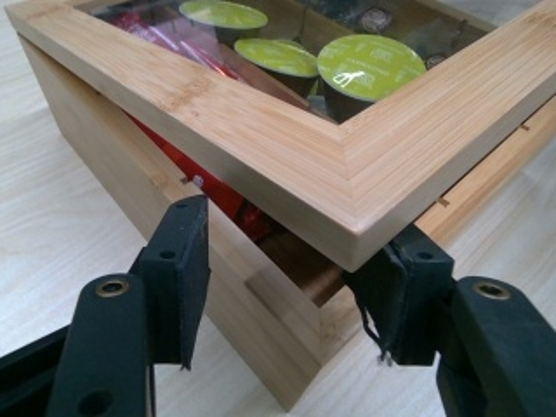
The distance from the camera to the surface at column 26, row 129 exceeds that to the surface at column 176, row 245 by 17.6 centimetres.
The distance from the camera to the surface at column 233, row 37 exceeds that to the surface at column 205, row 258 by 11.6 centimetres.
The distance from the camera to the surface at column 527, row 284 exceeds that to the surface at column 395, row 263 by 14.2 centimetres.
From the viewpoint of this photo, the surface at column 410, row 157 is 8.5 centimetres away.
